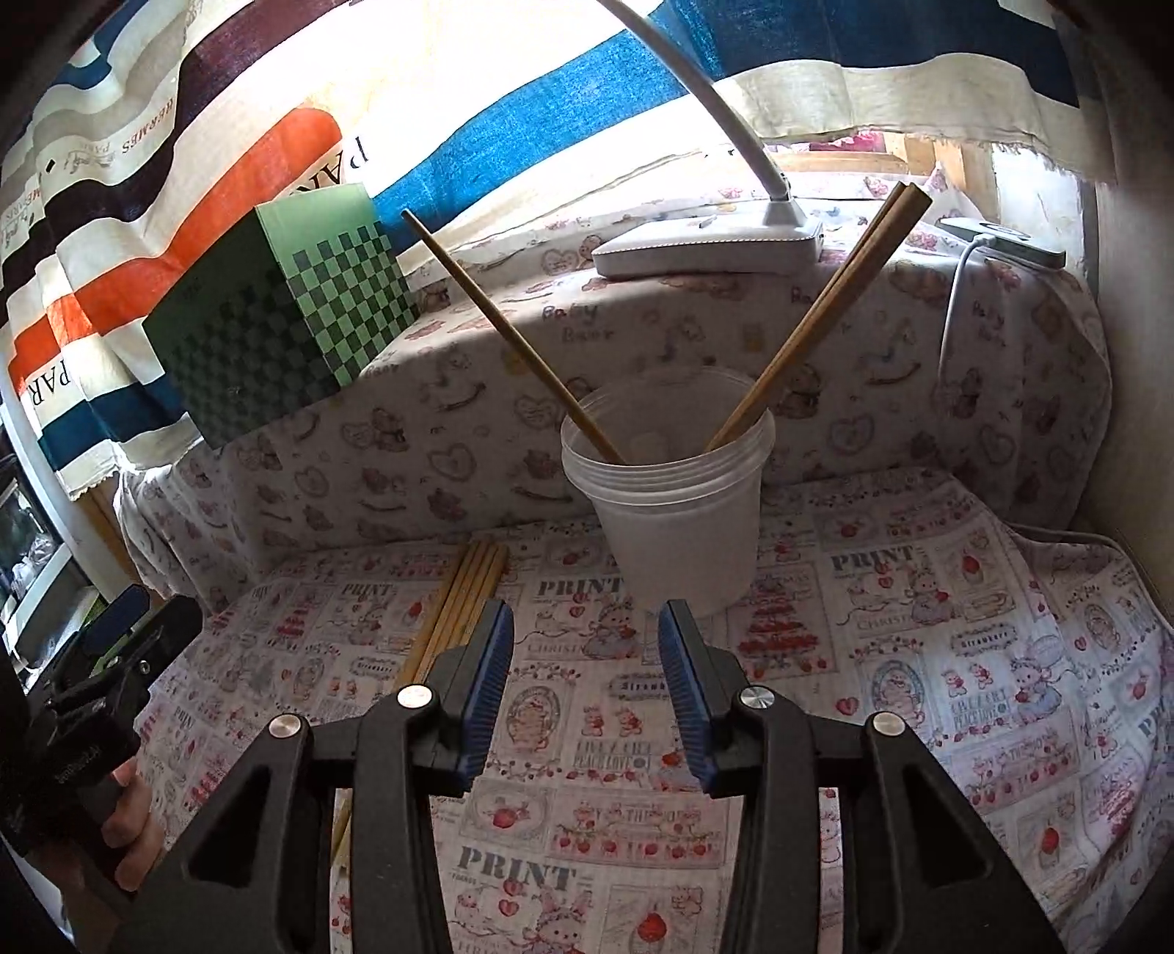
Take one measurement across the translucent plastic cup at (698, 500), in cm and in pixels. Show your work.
Actual size ≈ 12.9 cm
Edge pixels: (633, 378), (746, 590)
Size in the image = √((746 - 633)² + (590 - 378)²) = 240 px
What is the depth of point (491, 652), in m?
0.097
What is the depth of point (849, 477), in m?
0.267
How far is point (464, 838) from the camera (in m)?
0.155
